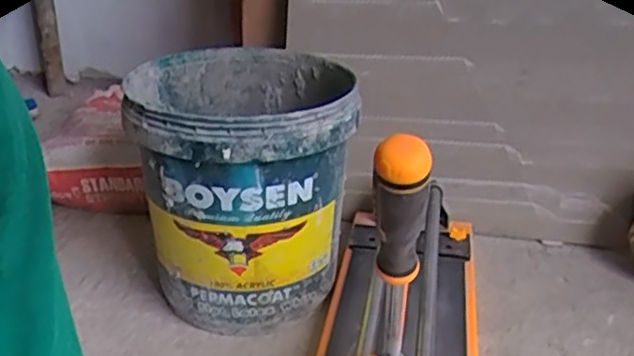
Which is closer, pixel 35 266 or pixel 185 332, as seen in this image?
pixel 35 266

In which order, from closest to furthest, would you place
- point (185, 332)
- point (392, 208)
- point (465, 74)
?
point (392, 208) → point (185, 332) → point (465, 74)

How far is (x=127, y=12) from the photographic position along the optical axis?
1.54m

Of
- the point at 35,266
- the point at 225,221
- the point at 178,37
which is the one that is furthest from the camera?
the point at 178,37

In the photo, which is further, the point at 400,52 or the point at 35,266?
the point at 400,52

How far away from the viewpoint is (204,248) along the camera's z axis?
80.4 cm

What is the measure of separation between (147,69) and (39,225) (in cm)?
60.9

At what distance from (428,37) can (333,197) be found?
0.34 meters

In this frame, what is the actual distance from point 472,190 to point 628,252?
0.27m

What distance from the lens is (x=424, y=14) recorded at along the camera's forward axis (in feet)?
3.38

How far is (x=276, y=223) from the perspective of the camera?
0.79 m

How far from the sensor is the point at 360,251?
100.0cm

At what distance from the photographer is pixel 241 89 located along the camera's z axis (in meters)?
0.98

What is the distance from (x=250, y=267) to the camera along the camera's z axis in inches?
32.26

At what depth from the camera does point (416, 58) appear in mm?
1072

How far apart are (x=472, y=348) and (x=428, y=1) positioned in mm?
525

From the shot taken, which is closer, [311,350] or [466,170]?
[311,350]

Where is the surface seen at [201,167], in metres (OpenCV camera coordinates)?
(-0.132, -0.012, 0.749)

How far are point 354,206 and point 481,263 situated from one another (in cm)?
22.5

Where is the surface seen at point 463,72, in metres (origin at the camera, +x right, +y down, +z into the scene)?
(0.226, -0.163, 1.013)

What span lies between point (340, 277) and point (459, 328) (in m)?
0.18

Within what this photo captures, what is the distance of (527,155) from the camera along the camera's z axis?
1109mm

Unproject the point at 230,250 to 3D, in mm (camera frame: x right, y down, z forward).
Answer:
(-105, 88, 799)
